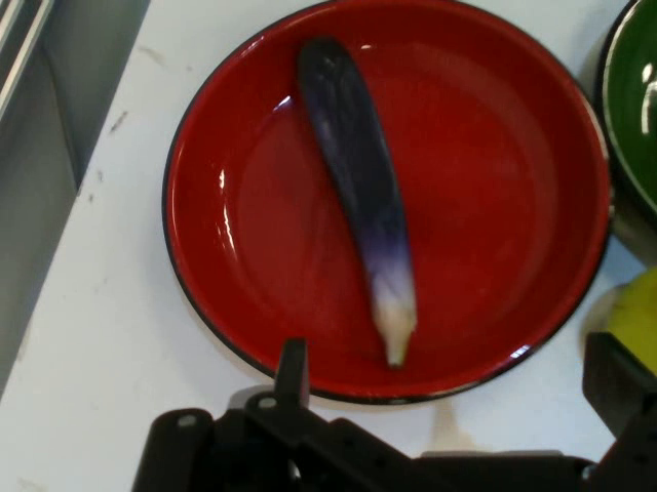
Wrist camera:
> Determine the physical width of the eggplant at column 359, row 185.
My estimate is 1.3 inches.
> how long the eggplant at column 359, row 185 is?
It comes to about 7.1 inches.
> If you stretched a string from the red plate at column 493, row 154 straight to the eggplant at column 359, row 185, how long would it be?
Approximately 3.5 inches.
